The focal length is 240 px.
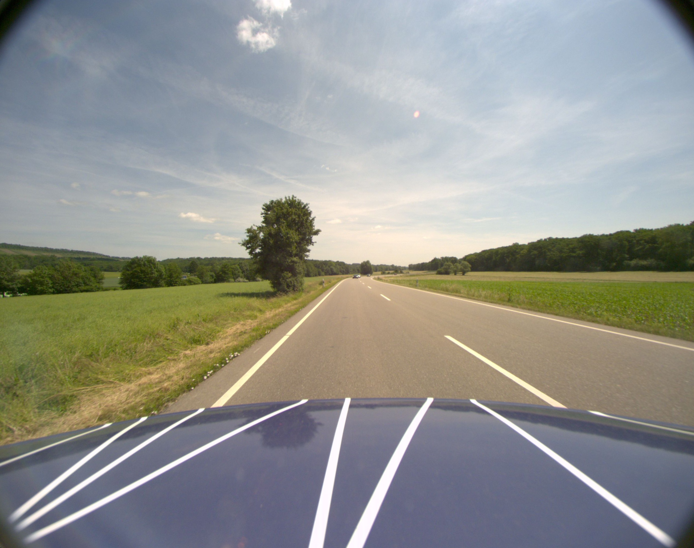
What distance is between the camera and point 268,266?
21544 mm

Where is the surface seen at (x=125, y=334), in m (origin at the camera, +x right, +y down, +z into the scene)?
(-7.42, 1.91, 8.10)

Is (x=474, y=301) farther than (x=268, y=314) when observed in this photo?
Yes

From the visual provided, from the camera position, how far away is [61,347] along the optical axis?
640cm

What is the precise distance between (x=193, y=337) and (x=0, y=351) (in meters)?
4.65

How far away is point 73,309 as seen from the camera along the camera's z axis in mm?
16583

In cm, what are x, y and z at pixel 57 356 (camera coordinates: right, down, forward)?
(-684, 187, 573)

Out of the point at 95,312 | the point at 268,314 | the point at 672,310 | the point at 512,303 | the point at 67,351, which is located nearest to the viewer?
the point at 67,351

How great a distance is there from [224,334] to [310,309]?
4046 mm

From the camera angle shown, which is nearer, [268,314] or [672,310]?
[268,314]

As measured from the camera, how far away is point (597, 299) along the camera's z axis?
75.3 ft

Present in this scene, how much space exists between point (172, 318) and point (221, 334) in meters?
4.43

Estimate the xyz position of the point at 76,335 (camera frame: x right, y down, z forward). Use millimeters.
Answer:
(-8313, 1815, 7467)

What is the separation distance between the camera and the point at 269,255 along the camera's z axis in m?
22.1

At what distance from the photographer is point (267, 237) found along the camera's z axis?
69.0 ft

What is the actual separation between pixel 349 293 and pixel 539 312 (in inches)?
503

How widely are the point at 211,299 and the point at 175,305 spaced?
424 cm

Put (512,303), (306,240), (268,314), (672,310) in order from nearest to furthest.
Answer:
(268,314), (512,303), (672,310), (306,240)

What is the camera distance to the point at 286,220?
22.4 metres

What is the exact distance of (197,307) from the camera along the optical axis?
48.7 ft

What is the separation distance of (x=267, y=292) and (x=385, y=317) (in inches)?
837

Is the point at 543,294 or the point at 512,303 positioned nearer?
the point at 512,303

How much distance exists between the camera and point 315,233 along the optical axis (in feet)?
90.7
